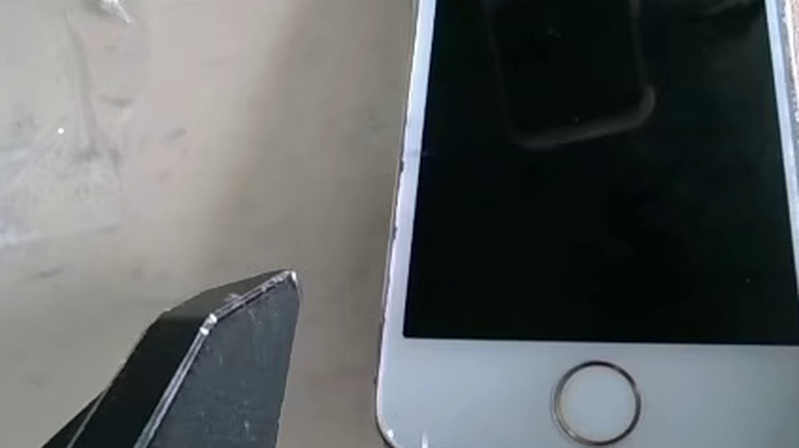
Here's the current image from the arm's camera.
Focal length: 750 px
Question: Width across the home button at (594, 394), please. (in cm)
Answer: 1.1 cm

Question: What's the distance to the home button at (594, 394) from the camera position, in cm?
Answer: 9.4 cm

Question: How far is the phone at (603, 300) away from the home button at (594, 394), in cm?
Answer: 1.3 cm

